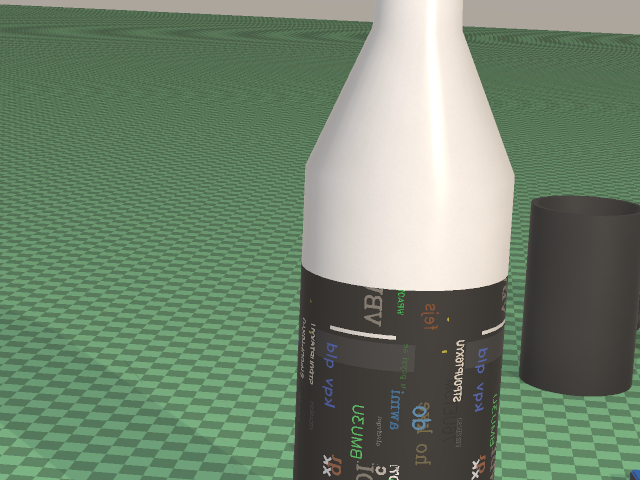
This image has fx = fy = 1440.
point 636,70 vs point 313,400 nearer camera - Point 313,400
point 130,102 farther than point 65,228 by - 1.01 m
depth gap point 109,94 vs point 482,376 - 1.92 m
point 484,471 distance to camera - 0.52 m
